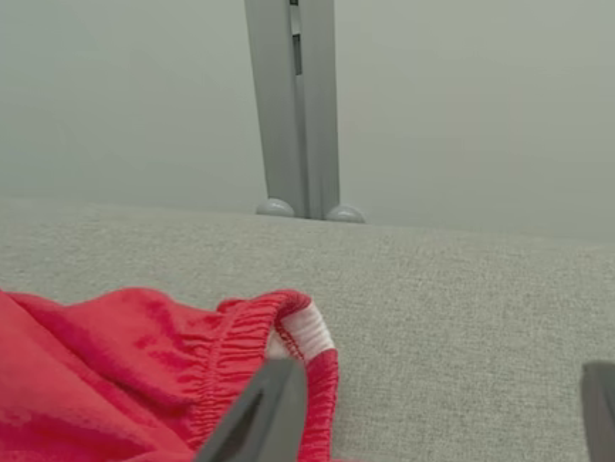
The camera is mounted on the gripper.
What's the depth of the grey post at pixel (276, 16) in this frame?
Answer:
roughly 25.5 in
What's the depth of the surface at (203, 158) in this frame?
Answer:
roughly 28.4 in
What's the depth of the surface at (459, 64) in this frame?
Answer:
roughly 24.5 in
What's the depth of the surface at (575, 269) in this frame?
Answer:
roughly 13.4 in
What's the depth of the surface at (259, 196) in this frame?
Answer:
roughly 28.6 in
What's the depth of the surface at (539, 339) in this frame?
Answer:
roughly 11.1 in
